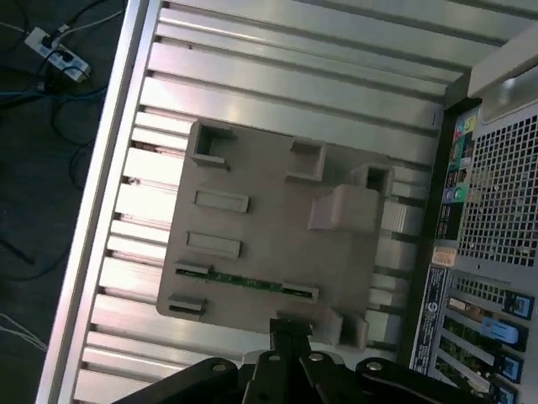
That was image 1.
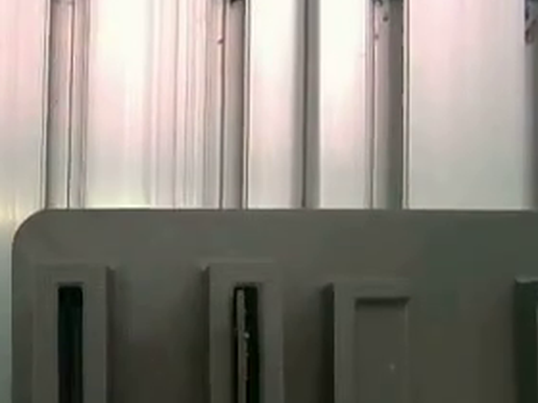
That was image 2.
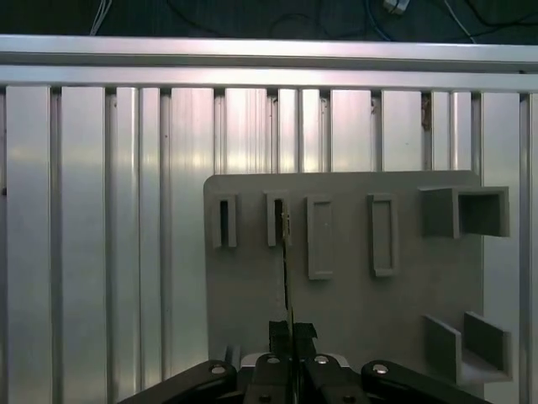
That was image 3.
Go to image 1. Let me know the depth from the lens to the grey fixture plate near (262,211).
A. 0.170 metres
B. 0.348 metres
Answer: B
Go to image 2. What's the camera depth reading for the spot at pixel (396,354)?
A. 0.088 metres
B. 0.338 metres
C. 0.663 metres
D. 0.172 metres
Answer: D
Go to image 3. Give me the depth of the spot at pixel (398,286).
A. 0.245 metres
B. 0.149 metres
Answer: A
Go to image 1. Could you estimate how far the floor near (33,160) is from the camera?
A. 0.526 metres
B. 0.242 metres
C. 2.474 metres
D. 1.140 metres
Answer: D
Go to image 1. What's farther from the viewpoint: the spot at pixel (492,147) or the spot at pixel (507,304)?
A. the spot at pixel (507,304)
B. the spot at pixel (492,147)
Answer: B
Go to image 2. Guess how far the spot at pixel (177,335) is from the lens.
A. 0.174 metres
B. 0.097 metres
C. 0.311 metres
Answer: A
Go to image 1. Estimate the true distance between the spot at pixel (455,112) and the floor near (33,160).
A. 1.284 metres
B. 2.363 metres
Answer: A
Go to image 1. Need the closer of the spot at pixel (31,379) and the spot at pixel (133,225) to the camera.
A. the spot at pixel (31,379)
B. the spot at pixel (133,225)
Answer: B
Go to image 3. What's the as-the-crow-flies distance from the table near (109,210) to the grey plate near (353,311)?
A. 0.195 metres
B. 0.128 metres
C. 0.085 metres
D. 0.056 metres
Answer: A
